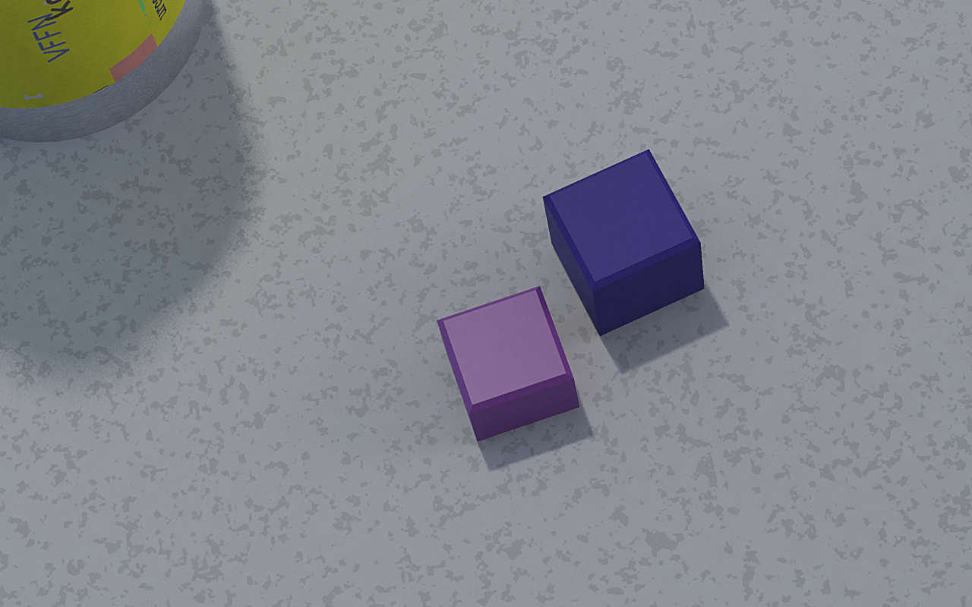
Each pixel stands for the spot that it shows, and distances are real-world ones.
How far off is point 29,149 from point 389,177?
0.078 metres

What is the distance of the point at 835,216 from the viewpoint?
0.550m

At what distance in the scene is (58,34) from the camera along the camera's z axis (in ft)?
1.776

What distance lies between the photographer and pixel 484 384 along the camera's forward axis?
20.65 inches

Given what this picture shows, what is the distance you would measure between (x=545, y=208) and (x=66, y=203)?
0.346 ft

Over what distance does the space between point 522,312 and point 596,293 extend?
1.6cm

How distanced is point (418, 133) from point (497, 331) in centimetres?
5.9

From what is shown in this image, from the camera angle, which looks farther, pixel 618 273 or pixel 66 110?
pixel 66 110

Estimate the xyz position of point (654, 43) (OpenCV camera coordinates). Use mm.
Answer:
(36, -55, 572)

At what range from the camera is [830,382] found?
0.535m

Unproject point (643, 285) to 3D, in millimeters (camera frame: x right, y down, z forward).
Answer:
(31, -4, 532)

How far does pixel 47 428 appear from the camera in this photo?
54.9cm

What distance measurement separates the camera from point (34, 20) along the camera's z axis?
1.754 feet

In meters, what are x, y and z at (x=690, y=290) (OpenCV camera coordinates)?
(0.041, -0.003, 0.543)

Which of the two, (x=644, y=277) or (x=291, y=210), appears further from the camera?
(x=291, y=210)

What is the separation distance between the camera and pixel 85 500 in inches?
21.30

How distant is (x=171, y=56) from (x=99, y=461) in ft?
0.295

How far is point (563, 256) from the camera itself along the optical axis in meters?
0.544

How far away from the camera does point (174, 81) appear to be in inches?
22.85

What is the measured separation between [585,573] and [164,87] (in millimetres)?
143

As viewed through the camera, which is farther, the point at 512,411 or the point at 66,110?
the point at 66,110
